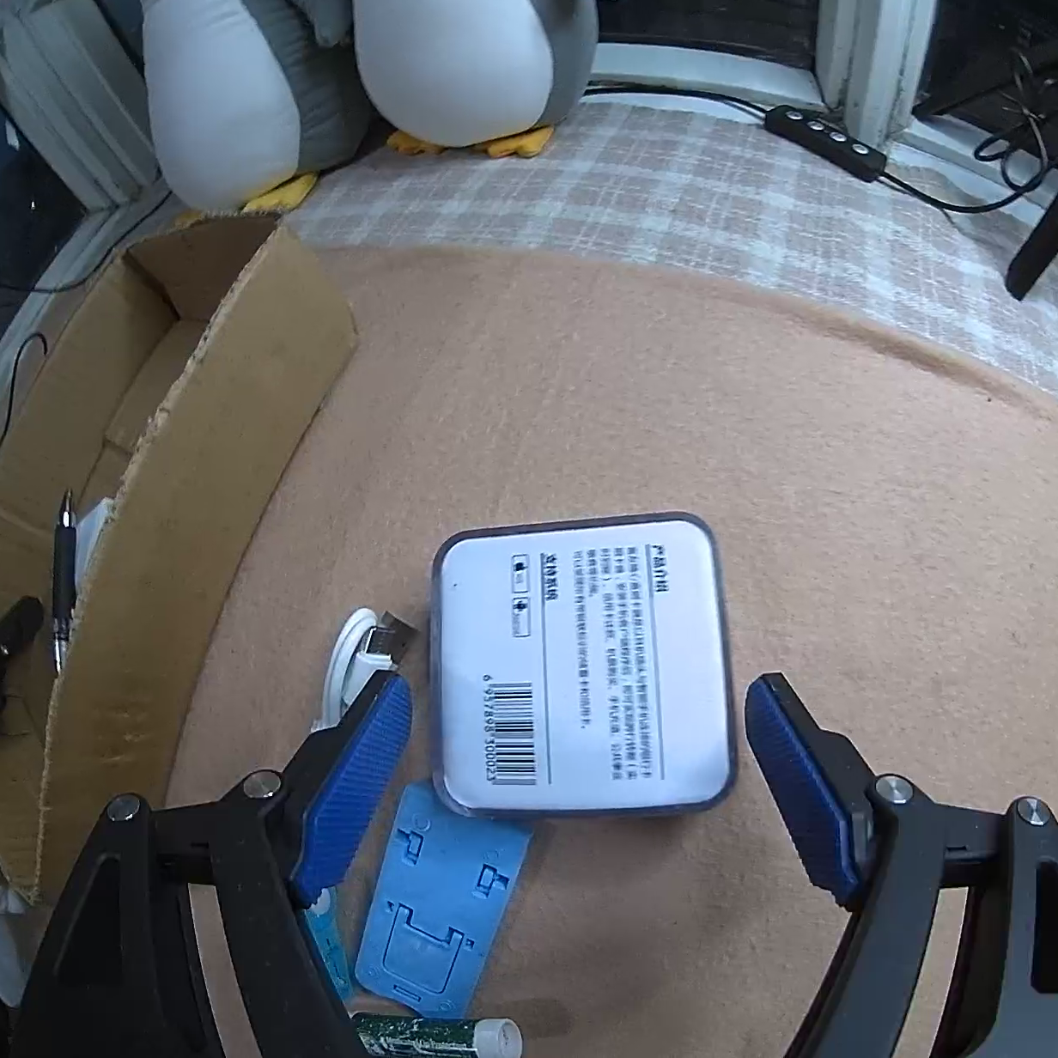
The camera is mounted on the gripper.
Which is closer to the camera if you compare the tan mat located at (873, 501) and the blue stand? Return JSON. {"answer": "blue stand"}
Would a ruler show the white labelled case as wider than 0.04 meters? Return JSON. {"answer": true}
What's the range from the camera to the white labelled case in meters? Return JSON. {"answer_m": 0.116}
